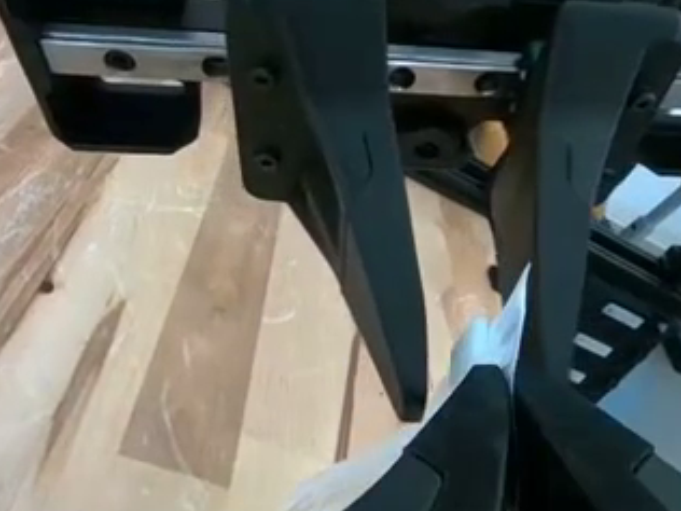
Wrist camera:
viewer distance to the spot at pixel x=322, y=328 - 38 centimeters
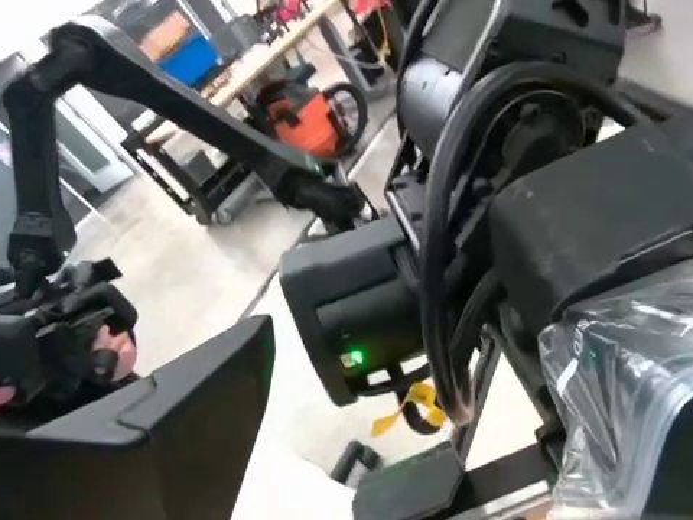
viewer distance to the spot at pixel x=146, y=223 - 418 centimeters
